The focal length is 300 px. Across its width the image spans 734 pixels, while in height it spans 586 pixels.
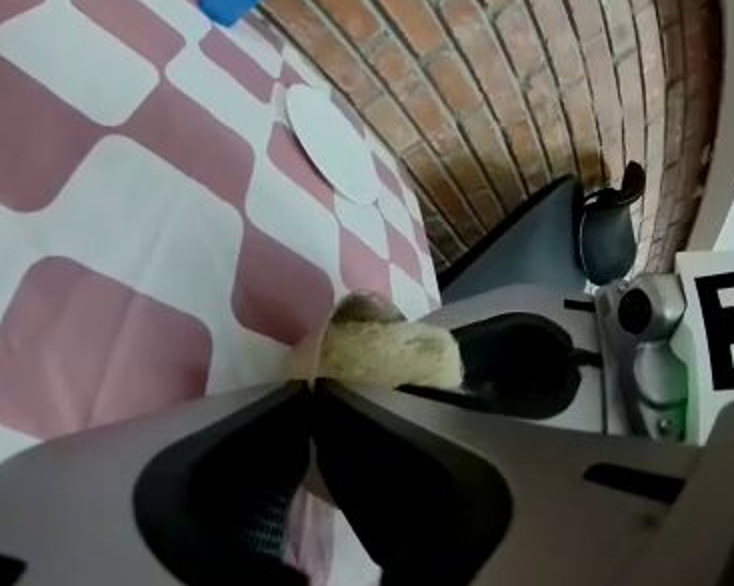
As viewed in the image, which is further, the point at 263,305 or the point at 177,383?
the point at 263,305

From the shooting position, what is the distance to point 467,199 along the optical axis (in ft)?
2.094

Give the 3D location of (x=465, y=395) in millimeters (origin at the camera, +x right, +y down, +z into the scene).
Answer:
(43, 45, 133)

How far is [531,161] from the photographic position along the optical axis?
0.556 meters

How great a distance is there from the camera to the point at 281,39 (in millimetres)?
312

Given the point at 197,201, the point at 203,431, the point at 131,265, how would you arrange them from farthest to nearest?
1. the point at 197,201
2. the point at 131,265
3. the point at 203,431

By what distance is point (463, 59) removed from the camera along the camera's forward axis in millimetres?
371

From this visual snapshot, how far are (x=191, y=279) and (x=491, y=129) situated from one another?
550 millimetres

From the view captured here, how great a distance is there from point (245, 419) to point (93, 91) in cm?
17.6

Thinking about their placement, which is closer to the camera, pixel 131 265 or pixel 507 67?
pixel 131 265

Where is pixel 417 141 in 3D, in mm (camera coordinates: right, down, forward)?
(96, -264, 497)

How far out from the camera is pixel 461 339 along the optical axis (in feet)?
0.498

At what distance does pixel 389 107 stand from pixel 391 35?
116 millimetres

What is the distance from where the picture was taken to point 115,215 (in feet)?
0.336

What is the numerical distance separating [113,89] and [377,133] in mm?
436

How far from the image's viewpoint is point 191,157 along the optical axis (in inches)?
5.77

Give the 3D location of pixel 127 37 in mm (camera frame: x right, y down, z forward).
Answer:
(-153, -165, 115)

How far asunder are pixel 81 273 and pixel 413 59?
47.4 cm

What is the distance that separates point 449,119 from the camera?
46.3 centimetres

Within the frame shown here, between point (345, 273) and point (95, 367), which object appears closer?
point (95, 367)

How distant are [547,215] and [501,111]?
0.194 meters

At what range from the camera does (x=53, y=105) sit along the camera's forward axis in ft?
0.254

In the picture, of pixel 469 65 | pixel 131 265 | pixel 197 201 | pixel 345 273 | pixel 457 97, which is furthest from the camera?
pixel 457 97
